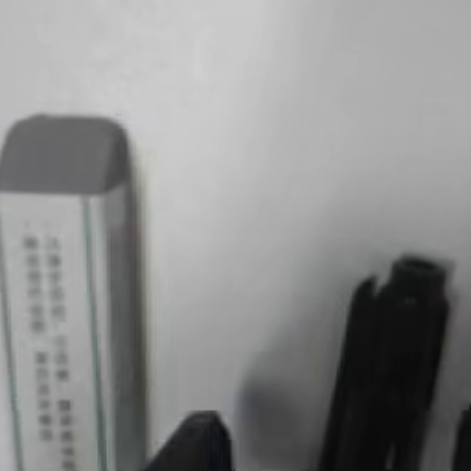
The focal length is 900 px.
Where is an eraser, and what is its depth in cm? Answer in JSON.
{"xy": [68, 330], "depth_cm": 12.3}
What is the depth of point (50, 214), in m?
0.118
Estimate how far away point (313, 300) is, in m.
0.130
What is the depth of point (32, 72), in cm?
12.2
